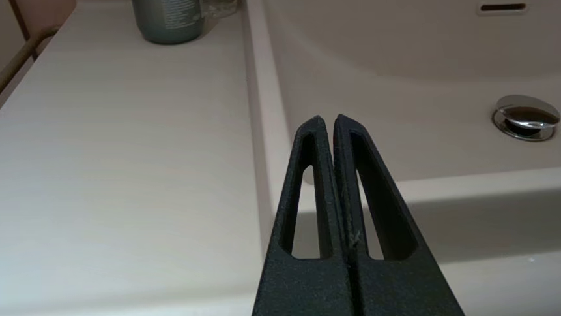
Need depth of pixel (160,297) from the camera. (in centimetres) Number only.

23.9

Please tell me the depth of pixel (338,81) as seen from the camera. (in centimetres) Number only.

48.6

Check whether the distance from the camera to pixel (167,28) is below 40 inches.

yes

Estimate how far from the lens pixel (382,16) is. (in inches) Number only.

19.2

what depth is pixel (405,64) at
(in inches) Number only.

20.3

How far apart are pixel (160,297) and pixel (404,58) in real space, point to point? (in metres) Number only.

0.402

